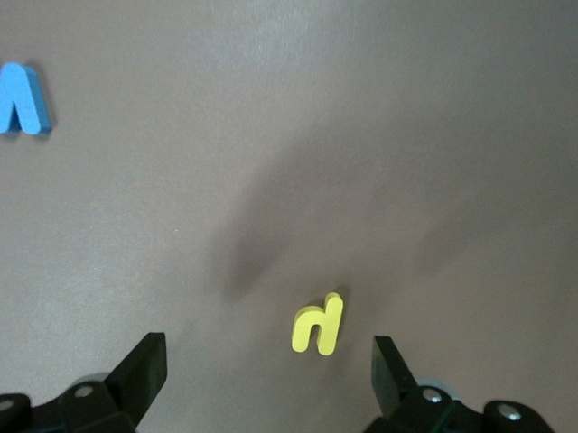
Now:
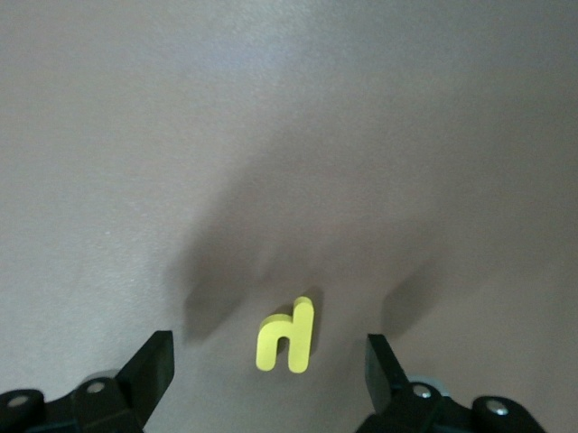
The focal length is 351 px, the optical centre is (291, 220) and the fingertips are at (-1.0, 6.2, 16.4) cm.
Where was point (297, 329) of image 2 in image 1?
[328, 319]
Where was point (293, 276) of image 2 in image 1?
[326, 275]
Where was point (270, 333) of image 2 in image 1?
[305, 321]
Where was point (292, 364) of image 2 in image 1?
[321, 348]
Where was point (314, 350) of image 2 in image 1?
[341, 336]
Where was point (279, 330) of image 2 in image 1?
[313, 319]
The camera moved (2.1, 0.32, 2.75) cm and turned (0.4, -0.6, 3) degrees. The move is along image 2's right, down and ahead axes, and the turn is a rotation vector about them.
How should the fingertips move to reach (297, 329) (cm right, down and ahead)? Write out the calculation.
Same point in image 1: (328, 319)
Lens distortion: small
With the camera's turn undone = (328, 319) rotated by (-0.4, 0.6, -3) degrees = (337, 320)
Shift in x = 337 − 297 = 40 px
Pixels from centre = 337 − 291 = 46 px
Depth = (focal length × move right − pixels from centre × move ahead) / shift = (351 × 2.1 − 46 × 2.75) / 40 = (737.1 − 126.5) / 40 = 610.6 / 40 = 15.3 cm
Right of the camera = (x − centre x) × depth / focal length = (297 − 291) × 15.3 / 351 = 0.3 cm
Down from the camera = (y − centre y) × depth / focal length = (329 − 220) × 15.3 / 351 = 4.8 cm
Offset = (right, down, depth) − fingertips = (0.3, 4.8, 15.3) − (-1.0, 6.2, 16.4) = (1.3, -1.4, -1.1) cm
Would the fingertips close on that exact spot? maybe
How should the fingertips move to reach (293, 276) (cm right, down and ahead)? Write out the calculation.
Same point in image 1: (326, 275)
Lens distortion: small
With the camera's turn undone = (326, 275) rotated by (-0.4, 0.6, -3) degrees = (333, 276)
Shift in x = 333 − 293 = 40 px
Pixels from centre = 333 − 291 = 42 px
Depth = (focal length × move right − pixels from centre × move ahead) / shift = (351 × 2.1 − 42 × 2.75) / 40 = (737.1 − 115.5) / 40 = 621.6 / 40 = 15.5 cm
Right of the camera = (x − centre x) × depth / focal length = (293 − 291) × 15.5 / 351 = 0.1 cm
Down from the camera = (y − centre y) × depth / focal length = (276 − 220) × 15.5 / 351 = 2.5 cm
Offset = (right, down, depth) − fingertips = (0.1, 2.5, 15.5) − (-1.0, 6.2, 16.4) = (1.1, -3.7, -0.9) cm
Would the fingertips close on that exact spot? no
